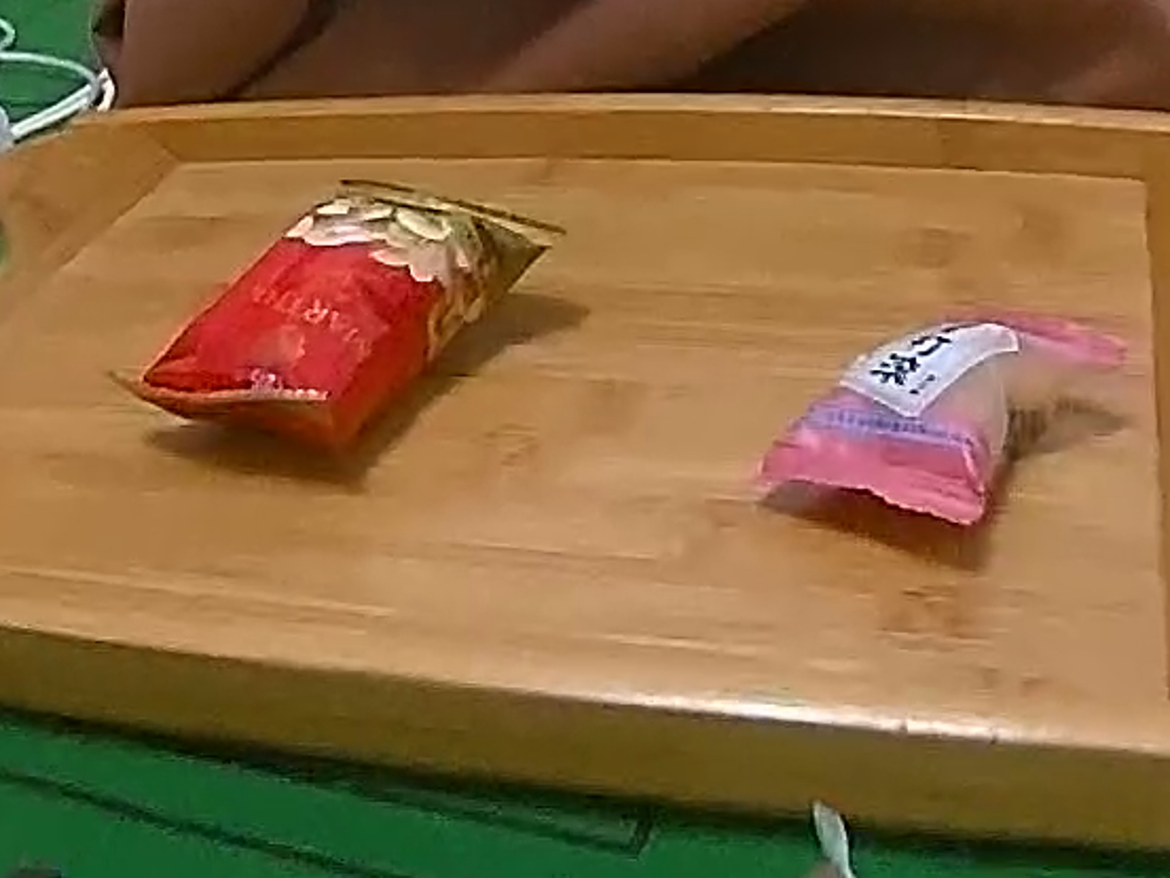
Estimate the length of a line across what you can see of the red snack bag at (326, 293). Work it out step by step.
Physical size ≈ 4.4 cm
Endpoints: (277, 240), (412, 384)
Size in the image = sqrt((412 - 277)^2 + (384 - 240)^2) = 197 px
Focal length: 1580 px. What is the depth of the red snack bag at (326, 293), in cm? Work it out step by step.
Depth = focal length * physical size / size in the image = 1580 * 4.4 / 197 = 35.3 cm
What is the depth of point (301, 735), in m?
0.261
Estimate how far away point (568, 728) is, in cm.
24.1
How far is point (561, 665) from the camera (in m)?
0.241
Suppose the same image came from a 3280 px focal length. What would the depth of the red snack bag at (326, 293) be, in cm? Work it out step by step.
Depth = focal length * physical size / size in the image = 3280 * 4.4 / 197 = 73.3 cm
